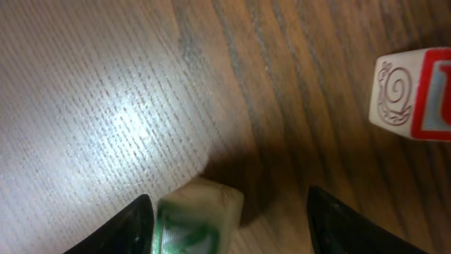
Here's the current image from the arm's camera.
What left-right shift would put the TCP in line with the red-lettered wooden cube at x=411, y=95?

2.5 in right

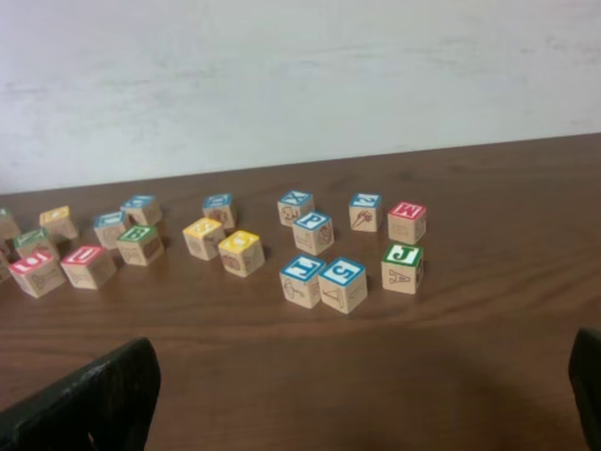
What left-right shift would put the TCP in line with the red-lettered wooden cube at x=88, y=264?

10.0 in left

